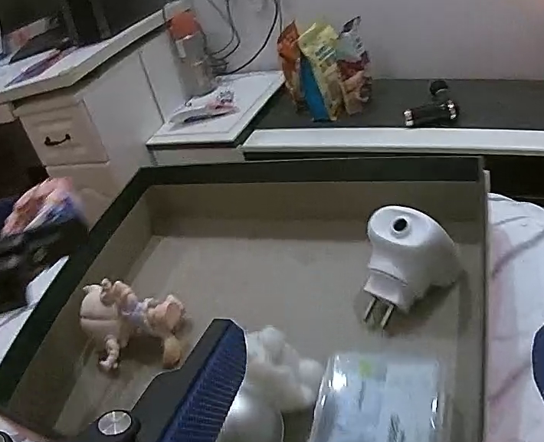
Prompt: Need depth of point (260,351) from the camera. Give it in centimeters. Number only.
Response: 22.3

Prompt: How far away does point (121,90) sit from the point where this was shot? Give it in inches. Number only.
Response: 46.9

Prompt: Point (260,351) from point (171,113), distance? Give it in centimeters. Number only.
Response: 125.3

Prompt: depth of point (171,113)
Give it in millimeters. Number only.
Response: 1379

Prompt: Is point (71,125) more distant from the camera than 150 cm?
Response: no

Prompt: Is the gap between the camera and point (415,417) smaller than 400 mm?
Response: yes

